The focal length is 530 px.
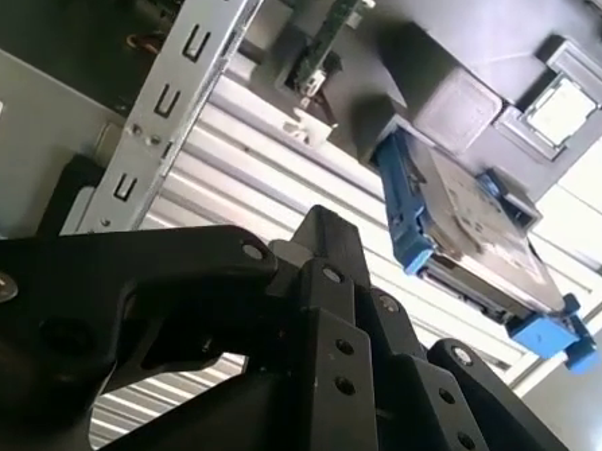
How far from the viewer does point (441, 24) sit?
32.5 centimetres

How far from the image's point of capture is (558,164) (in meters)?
0.367

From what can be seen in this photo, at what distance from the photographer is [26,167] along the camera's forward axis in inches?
8.30

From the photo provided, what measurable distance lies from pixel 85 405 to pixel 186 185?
0.324 meters

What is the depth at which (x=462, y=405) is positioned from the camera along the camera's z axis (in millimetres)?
89

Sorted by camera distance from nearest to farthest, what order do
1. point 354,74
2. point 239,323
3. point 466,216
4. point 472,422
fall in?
point 472,422 < point 239,323 < point 466,216 < point 354,74

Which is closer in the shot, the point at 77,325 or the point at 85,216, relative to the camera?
the point at 77,325

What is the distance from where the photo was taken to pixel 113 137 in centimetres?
20.4

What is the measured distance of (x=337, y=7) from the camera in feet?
0.894

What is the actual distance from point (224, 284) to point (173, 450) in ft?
0.129

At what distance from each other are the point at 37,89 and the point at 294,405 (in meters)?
0.170

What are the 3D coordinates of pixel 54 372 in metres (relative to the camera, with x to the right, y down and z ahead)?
(-0.030, 0.018, 0.064)

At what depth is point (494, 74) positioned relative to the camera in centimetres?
34.0

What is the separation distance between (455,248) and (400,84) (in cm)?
9.6

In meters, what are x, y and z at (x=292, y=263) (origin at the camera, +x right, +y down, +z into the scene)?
(-0.002, 0.009, 0.125)

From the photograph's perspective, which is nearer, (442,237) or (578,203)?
(442,237)

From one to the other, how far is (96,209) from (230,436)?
152 millimetres

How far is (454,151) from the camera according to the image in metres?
0.222

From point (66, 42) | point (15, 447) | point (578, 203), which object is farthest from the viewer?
point (578, 203)

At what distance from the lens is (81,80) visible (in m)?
0.205

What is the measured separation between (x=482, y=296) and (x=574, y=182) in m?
0.192

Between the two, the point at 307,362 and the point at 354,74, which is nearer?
the point at 307,362

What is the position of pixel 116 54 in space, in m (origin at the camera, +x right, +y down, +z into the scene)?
(-0.083, -0.077, 0.244)
